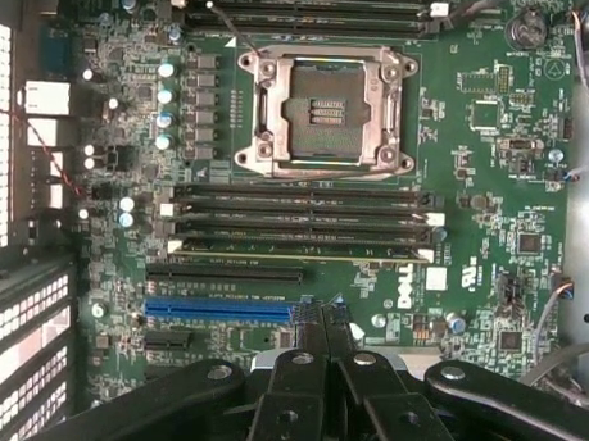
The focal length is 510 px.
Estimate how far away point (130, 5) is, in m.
0.292
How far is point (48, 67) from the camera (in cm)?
28.6
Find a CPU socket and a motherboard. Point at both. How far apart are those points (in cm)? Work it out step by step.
CPU socket: at (325, 101), depth ≈ 29.3 cm
Motherboard: at (302, 141), depth ≈ 29.3 cm
Difference in the image plane ≈ 2.7 cm
Depth difference = 29.3 - 29.3 = 0.0 cm
Total distance = √(difference in the image plane² + depth difference²) = √(2.7² + 0.0²) = 2.7 cm
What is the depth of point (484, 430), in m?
0.092
